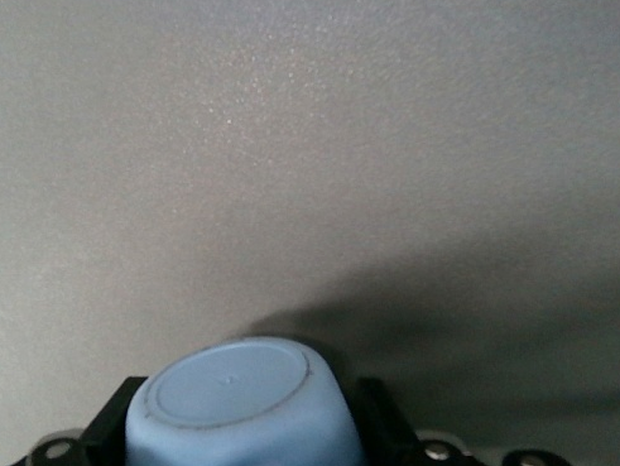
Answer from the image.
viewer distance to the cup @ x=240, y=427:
0.104 meters
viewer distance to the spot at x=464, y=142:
0.109 meters
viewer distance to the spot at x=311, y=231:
0.133 meters
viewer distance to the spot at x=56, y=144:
0.163 meters
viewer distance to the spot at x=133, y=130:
0.146 meters
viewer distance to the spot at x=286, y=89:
0.121 meters
